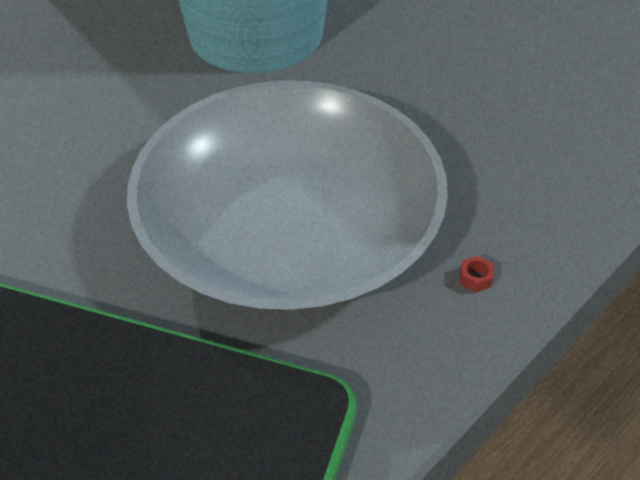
Operator: How far away does the nut located at (479, 267) sit from the point where this was shot? Tell me briefly.
Robot: About 27.6 centimeters.
Operator: The nut located at (479, 267) from the surface at (448, 31), distance? Tell me briefly.
Robot: Close to 12.7 centimeters.
Operator: closest to cam between the bowl located at (287, 195) and the surface at (448, 31)? Answer in a sentence.
Robot: The bowl located at (287, 195) sits closer.
Operator: Estimate depth: the surface at (389, 449). Answer in a sentence.
Robot: That's 23.7 centimeters.
Operator: Checking: how far is the bowl located at (287, 195) from the surface at (462, 472)? Answer in a sentence.
Robot: I get 84.8 centimeters.
Operator: the surface at (462, 472) further from lens than the surface at (231, 282)
Robot: yes
Operator: For this image, determine the depth of the surface at (22, 8). Tell me briefly.
Robot: Estimated at 37.2 centimeters.
Operator: What distance is the surface at (10, 205) from the camera at? Tell me briefly.
Robot: Roughly 29.7 centimeters.
